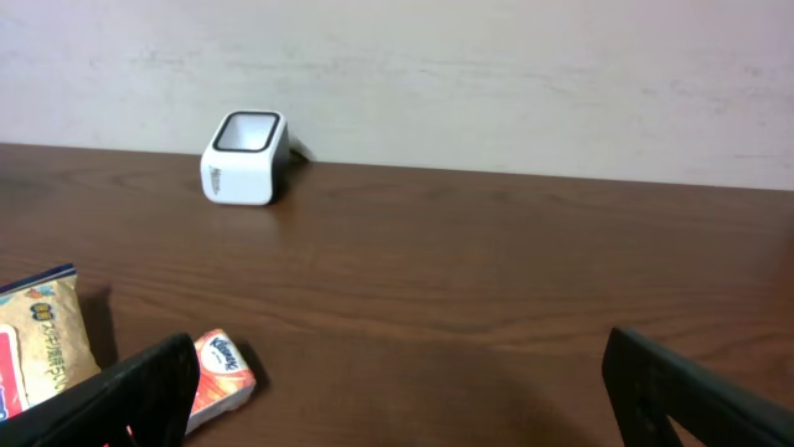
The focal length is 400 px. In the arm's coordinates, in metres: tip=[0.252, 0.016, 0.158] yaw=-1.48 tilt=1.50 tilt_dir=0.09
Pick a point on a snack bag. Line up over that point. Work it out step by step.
Snack bag: at (40, 308)
Going straight down, the gripper lands: below the picture
Error right in the picture ≈ -0.255 m
Error up in the picture ≈ 0.153 m
Picture right, in the arm's axes = (cos(yaw), sin(yaw)) = (cos(-1.48), sin(-1.48)) = (0.091, -0.996)
Picture up, in the arm's axes = (-sin(yaw), cos(yaw)) = (0.996, 0.091)
Move = error right × picture right + error up × picture up = -0.255 × (0.091, -0.996) + 0.153 × (0.996, 0.091) = (0.129, 0.268) m
Goal = tip + move = (0.252, 0.016) + (0.129, 0.268) = (0.381, 0.284) m
Length of the move = √(0.129² + 0.268²) = 0.297 m
Lined up before moving (within 0.02 m)? 0.297 ≥ 0.02, so no
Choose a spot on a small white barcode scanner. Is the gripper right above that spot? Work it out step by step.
Small white barcode scanner: at (246, 153)
Going straight down, the gripper lands: below the picture
Error right in the picture ≈ -0.179 m
Error up in the picture ≈ 0.391 m
Picture right, in the arm's axes = (cos(yaw), sin(yaw)) = (cos(-1.48), sin(-1.48)) = (0.091, -0.996)
Picture up, in the arm's axes = (-sin(yaw), cos(yaw)) = (0.996, 0.091)
Move = error right × picture right + error up × picture up = -0.179 × (0.091, -0.996) + 0.391 × (0.996, 0.091) = (0.373, 0.214) m
Goal = tip + move = (0.252, 0.016) + (0.373, 0.214) = (0.625, 0.230) m
Length of the move = √(0.373² + 0.214²) = 0.430 m
Lined up (within 0.02 m)? 0.430 ≥ 0.02, so no
